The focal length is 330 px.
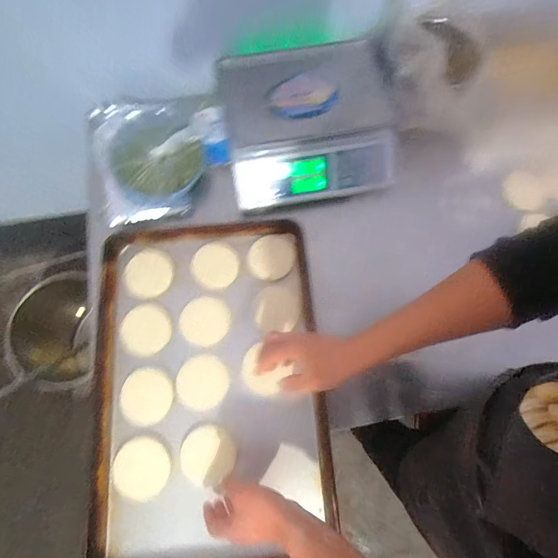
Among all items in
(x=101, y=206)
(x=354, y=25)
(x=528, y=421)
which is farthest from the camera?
(x=354, y=25)

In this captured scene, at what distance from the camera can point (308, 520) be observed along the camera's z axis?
429mm

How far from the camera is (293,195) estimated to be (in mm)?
683

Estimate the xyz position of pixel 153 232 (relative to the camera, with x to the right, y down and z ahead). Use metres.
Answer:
(-0.262, -0.098, 0.691)

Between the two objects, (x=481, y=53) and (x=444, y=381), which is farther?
(x=481, y=53)

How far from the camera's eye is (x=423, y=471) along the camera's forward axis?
22.76 inches

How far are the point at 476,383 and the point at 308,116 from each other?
0.605m

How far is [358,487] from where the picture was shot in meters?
1.293

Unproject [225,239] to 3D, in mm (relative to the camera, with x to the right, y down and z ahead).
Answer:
(-110, -81, 676)

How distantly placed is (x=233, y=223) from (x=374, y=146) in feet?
1.079

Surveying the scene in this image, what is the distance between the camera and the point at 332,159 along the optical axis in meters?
0.675

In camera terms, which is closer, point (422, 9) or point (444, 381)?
point (444, 381)

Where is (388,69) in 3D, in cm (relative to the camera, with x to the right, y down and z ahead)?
(22.3, -42.6, 67.0)

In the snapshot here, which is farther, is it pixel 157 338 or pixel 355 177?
pixel 355 177

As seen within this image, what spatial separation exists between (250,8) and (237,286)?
0.774 metres

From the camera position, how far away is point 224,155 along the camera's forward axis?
684 millimetres

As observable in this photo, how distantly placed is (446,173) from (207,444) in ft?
2.478

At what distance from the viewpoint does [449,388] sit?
61.5 cm

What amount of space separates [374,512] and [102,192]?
4.567ft

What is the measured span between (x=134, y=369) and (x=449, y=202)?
0.743m

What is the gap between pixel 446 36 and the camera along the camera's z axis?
0.679 metres

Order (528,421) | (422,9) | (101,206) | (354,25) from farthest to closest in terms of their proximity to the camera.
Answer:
(354,25) > (422,9) > (101,206) > (528,421)

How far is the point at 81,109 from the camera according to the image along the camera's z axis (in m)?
0.854
